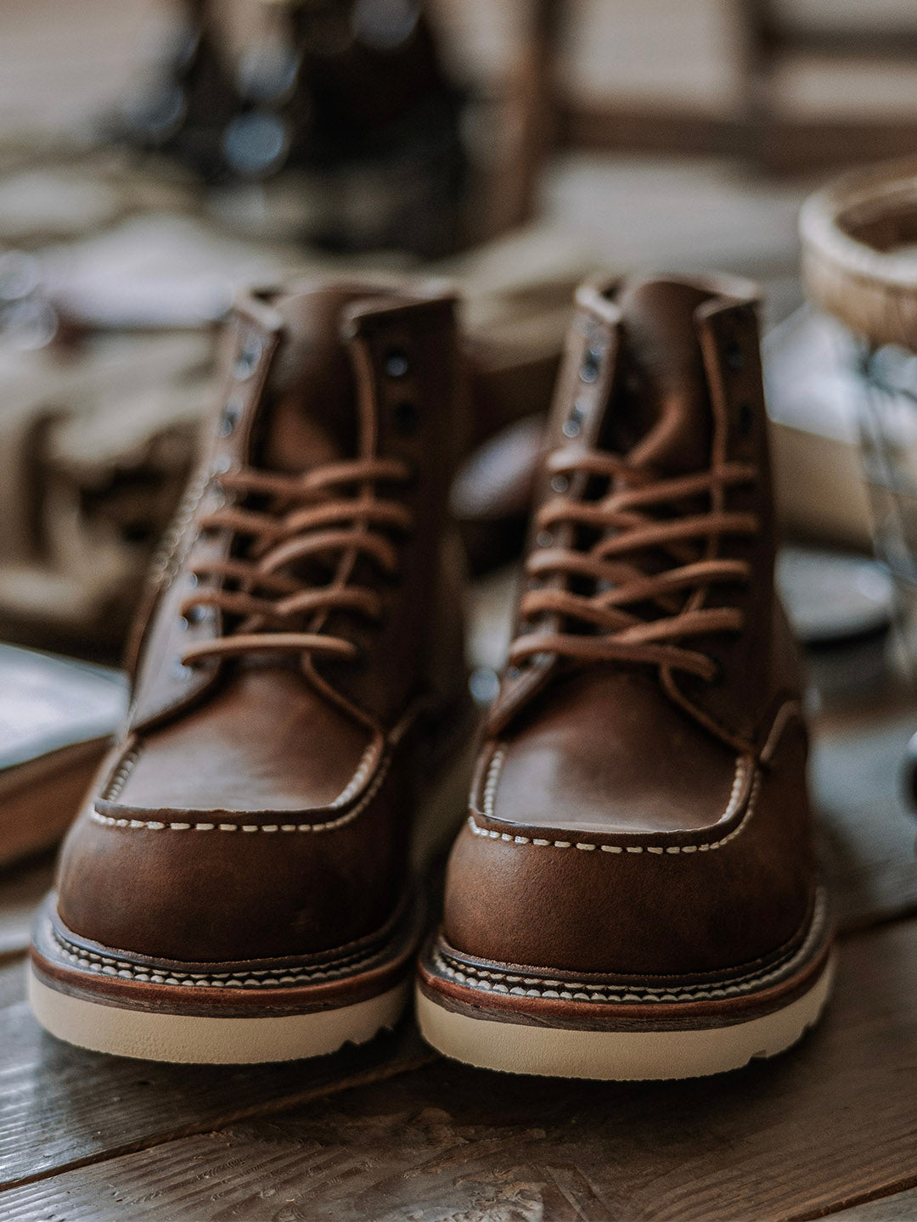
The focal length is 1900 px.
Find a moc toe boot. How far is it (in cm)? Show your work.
Pixel: (644, 731)
Endpoints: (613, 1073), (674, 285)
Apparent size = sqrt((674 - 613)^2 + (1073 - 285)^2) = 790 px
Physical size: about 23.0 cm
Distance = focal length * physical size / apparent size = 1900 * 23.0 / 790 = 55.3 cm
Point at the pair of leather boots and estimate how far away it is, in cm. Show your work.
Pixel: (379, 719)
Endpoints: (275, 1055), (703, 279)
Apparent size = sqrt((703 - 275)^2 + (1055 - 279)^2) = 886 px
Physical size: about 26.3 cm
Distance = focal length * physical size / apparent size = 1900 * 26.3 / 886 = 56.4 cm
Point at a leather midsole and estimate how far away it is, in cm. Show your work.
Pixel: (621, 996)
Endpoints: (430, 996), (819, 974)
Apparent size = sqrt((819 - 430)^2 + (996 - 974)^2) = 390 px
Physical size: about 10.4 cm
Distance = focal length * physical size / apparent size = 1900 * 10.4 / 390 = 50.7 cm
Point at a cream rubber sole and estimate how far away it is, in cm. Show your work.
Pixel: (619, 1044)
Endpoints: (435, 1047), (817, 1018)
Apparent size = sqrt((817 - 435)^2 + (1047 - 1018)^2) = 383 px
Physical size: about 10.2 cm
Distance = focal length * physical size / apparent size = 1900 * 10.2 / 383 = 50.6 cm
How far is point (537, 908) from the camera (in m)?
0.508
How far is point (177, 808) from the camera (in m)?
0.523
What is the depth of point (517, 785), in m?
0.544
